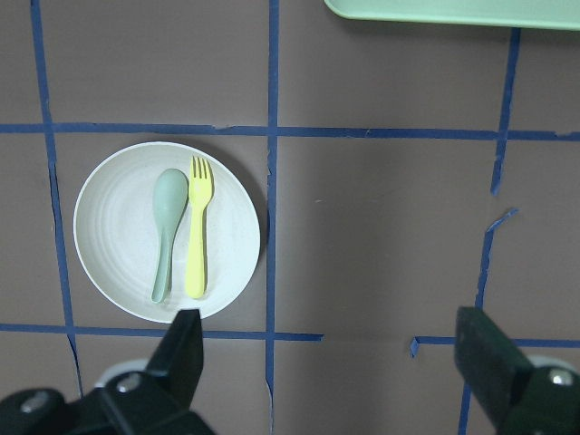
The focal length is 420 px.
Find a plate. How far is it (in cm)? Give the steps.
Location: (115, 231)
Edges: (75, 245), (257, 217)
Apparent size = √((257 − 75)² + (245 − 217)²) = 184 px
Real size ≈ 19.8 cm
Depth = focal length × real size / apparent size = 420 × 19.8 / 184 = 45.2 cm
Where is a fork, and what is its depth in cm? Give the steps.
Location: (200, 169)
Edges: (196, 297), (202, 158)
Apparent size = √((202 − 196)² + (297 − 158)²) = 139 px
Real size ≈ 15.6 cm
Depth = focal length × real size / apparent size = 420 × 15.6 / 139 = 47.1 cm
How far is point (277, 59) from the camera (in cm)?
42.6
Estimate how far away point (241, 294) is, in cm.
48.8
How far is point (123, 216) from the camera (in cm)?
46.9
